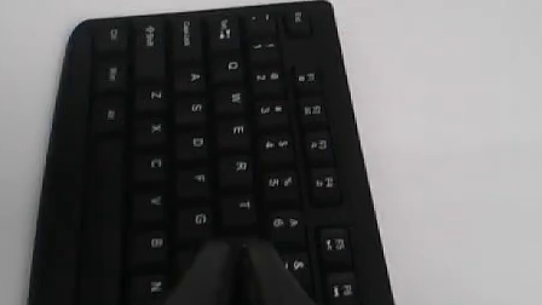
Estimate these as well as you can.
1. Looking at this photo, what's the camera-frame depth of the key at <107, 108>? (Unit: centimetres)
Somewhere near 28.2 cm.
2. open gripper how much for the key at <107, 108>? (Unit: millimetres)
Around 15 mm across.
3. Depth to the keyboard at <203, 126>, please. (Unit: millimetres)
It's about 276 mm away.
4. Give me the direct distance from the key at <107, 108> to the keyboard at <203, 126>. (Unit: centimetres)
About 4.7 cm, straight-line.
